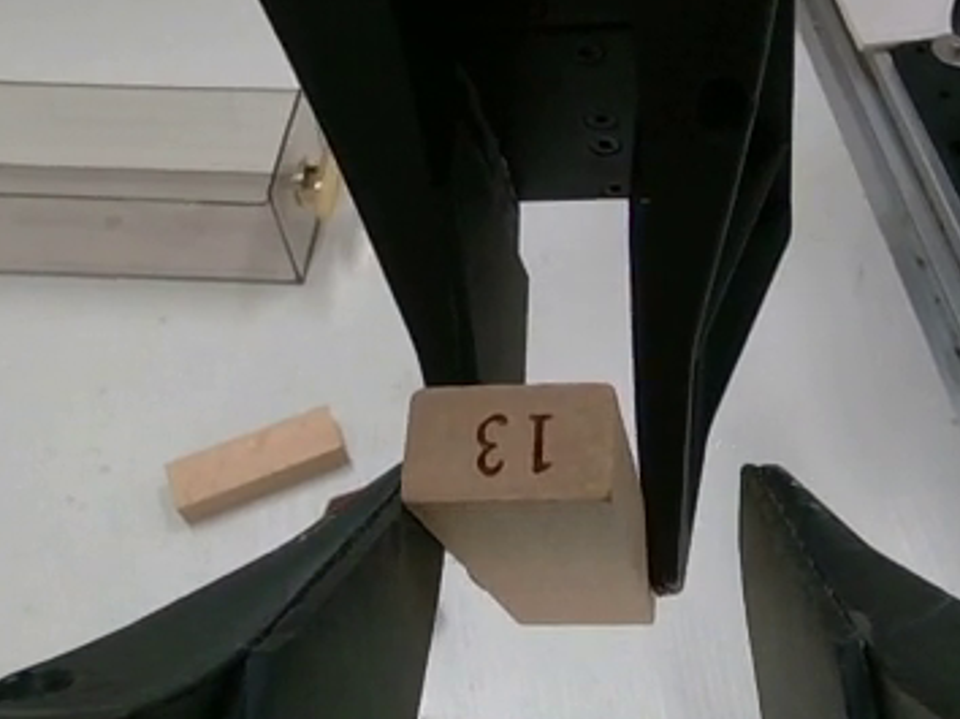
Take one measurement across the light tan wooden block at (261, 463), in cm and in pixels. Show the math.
Physical size ≈ 7.4 cm
Endpoints: (174, 496), (339, 435)
Size in pixels = √((339 − 174)² + (496 − 435)²) = 176 px
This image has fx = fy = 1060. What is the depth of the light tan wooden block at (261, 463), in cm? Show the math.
Depth = focal length × physical size ÷ size in pixels = 1060 × 7.4 ÷ 176 = 44.6 cm
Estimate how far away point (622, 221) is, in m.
0.57
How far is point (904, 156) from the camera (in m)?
0.60
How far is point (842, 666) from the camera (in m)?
0.08
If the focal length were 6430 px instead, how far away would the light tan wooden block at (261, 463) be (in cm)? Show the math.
Depth = focal length × physical size ÷ size in pixels = 6430 × 7.4 ÷ 176 = 270.4 cm
